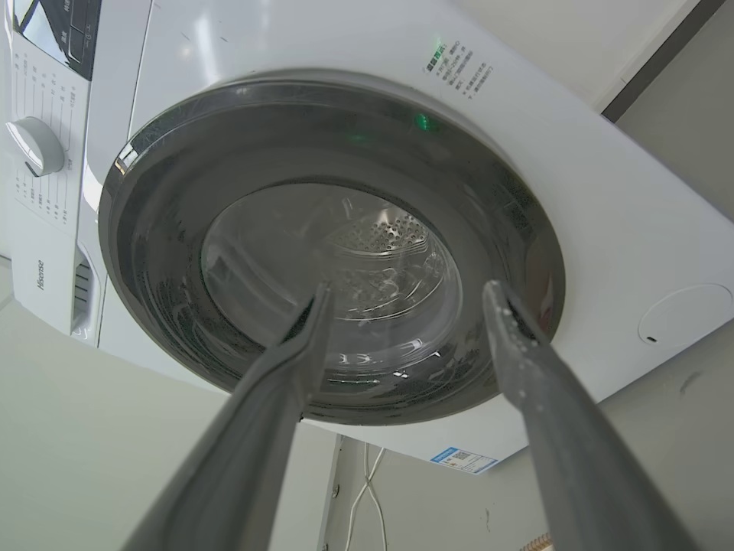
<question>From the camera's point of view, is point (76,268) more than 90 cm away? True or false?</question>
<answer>false</answer>
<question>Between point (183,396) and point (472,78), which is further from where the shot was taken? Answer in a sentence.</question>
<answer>I think point (183,396).</answer>
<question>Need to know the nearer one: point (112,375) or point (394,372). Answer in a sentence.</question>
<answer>Point (394,372) is in front.</answer>
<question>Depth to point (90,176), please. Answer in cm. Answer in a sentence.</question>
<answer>That's 43.2 cm.</answer>
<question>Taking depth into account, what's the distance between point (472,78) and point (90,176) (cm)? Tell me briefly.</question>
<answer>Around 41.2 cm.</answer>
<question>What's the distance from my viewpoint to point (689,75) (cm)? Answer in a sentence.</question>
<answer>It's about 68.5 cm away.</answer>
